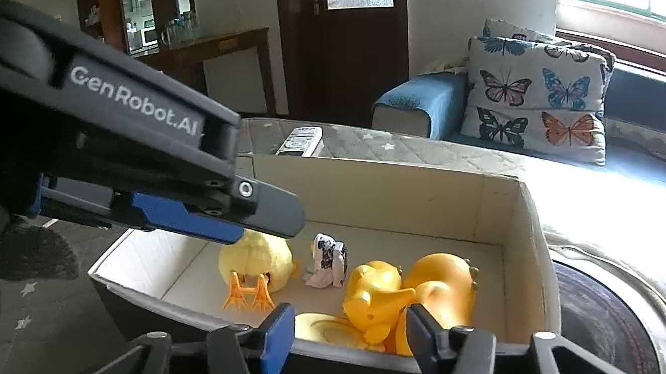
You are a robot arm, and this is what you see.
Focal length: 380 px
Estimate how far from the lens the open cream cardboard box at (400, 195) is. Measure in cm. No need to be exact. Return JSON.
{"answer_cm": 32}
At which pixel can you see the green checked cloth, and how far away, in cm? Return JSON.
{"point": null, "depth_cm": null}
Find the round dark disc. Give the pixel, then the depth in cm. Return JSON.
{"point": [602, 325], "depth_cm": 23}
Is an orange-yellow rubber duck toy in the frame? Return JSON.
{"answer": true}
